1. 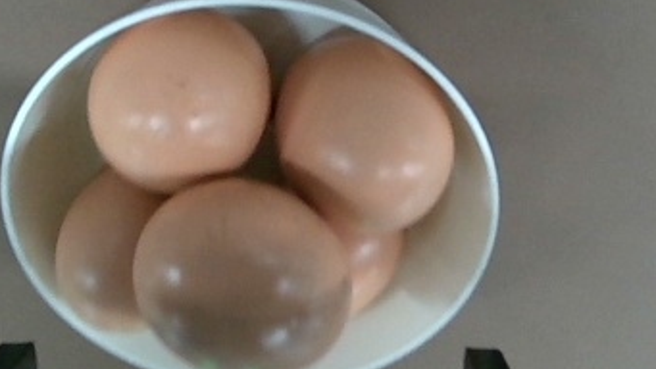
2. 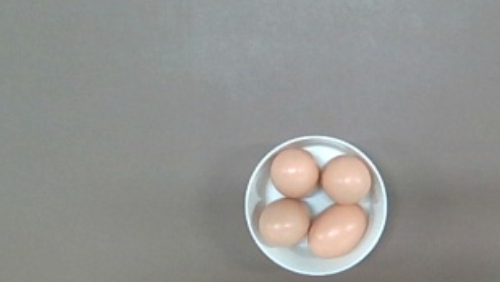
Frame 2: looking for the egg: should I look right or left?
Right.
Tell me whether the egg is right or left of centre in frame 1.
Left.
